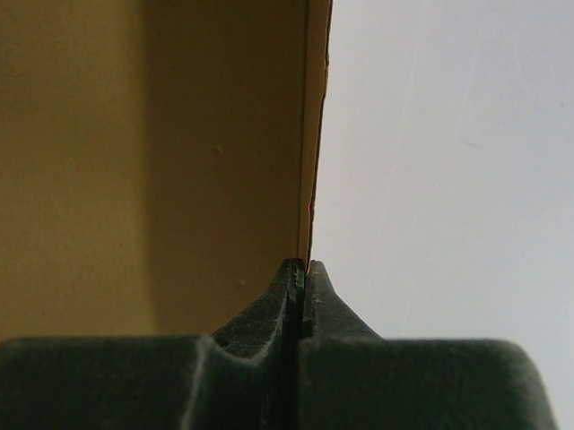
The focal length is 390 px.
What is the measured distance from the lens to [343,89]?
0.474 meters

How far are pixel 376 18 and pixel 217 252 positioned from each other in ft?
1.225

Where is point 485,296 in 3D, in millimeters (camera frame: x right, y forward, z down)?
(269, 503, 111)

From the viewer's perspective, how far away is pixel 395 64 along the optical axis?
0.448 meters

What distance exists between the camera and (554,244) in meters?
0.452

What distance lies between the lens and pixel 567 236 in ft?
1.460

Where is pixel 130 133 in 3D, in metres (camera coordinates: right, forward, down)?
(-0.068, 0.176, -0.035)

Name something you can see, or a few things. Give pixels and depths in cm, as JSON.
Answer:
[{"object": "upright panel", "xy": [117, 161], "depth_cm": 17.9}]

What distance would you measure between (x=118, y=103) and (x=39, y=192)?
0.056 meters

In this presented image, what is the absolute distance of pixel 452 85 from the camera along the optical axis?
436 mm

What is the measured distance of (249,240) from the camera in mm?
185

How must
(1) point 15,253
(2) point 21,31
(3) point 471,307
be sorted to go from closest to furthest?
(2) point 21,31, (1) point 15,253, (3) point 471,307

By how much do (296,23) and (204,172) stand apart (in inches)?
2.93

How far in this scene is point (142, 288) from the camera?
0.650 feet

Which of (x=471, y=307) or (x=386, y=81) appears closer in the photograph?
(x=386, y=81)

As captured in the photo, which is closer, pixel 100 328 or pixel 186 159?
pixel 186 159

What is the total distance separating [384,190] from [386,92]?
0.122m

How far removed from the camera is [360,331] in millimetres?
78
